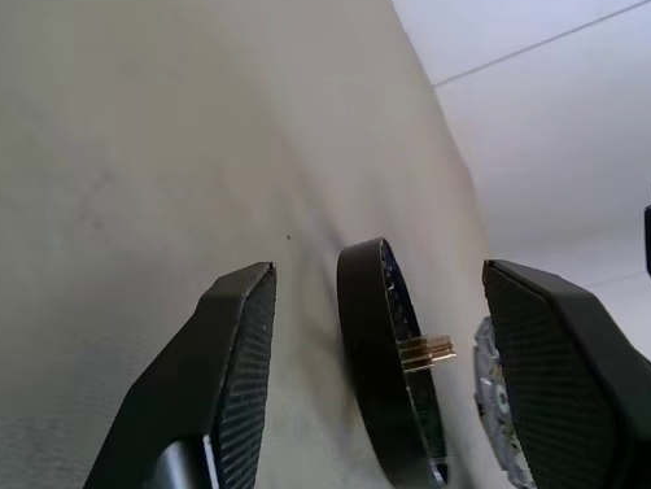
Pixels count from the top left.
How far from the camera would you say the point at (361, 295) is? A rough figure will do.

About 19 centimetres.

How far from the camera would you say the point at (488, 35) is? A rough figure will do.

About 67 centimetres.

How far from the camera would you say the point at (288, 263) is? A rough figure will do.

About 16 centimetres.

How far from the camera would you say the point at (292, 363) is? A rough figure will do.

About 15 centimetres.

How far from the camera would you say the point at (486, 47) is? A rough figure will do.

About 68 centimetres.

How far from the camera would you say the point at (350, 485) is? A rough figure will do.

About 16 centimetres.

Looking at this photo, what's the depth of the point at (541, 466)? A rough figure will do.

About 8 centimetres.

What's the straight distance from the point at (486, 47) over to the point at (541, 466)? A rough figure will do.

About 69 centimetres.

